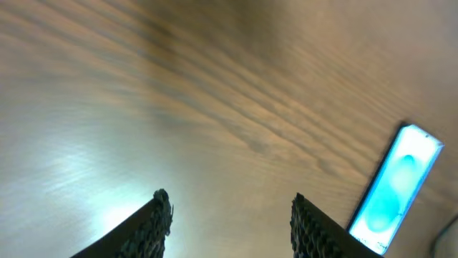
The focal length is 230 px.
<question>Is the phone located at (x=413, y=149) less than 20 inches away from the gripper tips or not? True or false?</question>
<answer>true</answer>
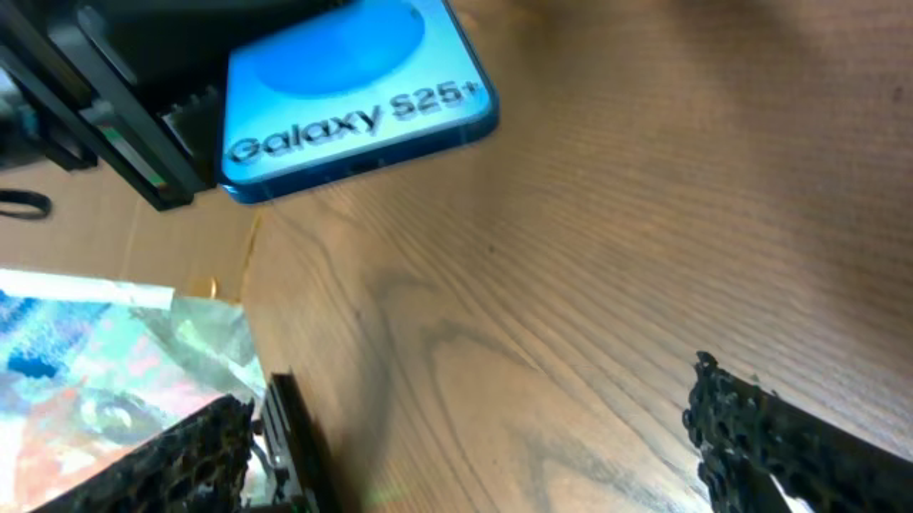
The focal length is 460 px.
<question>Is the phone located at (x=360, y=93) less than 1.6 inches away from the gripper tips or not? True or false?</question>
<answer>false</answer>
